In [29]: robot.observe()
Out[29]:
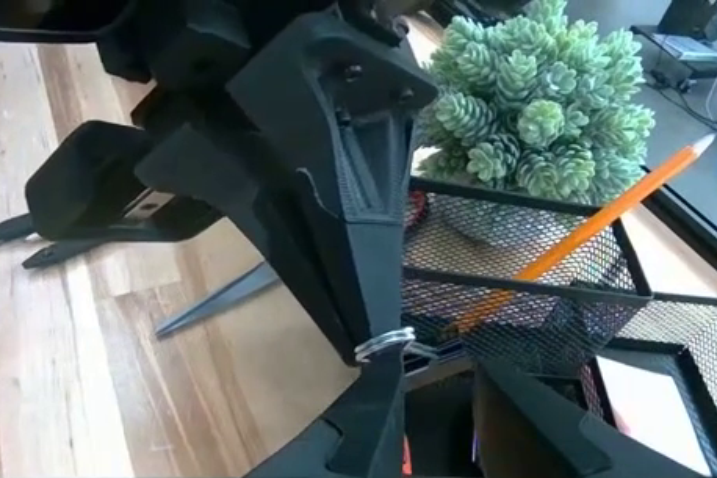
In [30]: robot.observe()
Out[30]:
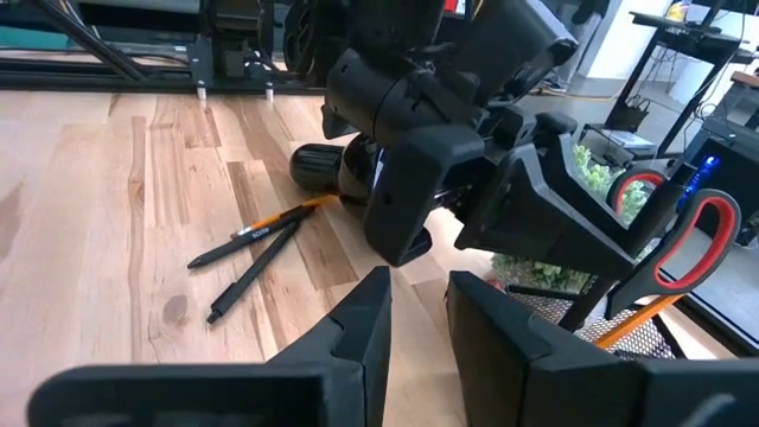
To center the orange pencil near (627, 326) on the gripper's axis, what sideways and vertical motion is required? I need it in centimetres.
13.8 cm to the right and 9.2 cm down.

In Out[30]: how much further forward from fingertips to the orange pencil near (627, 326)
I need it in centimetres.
About 10.1 cm.

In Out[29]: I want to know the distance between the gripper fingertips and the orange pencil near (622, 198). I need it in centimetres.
About 13.9 cm straight-line.

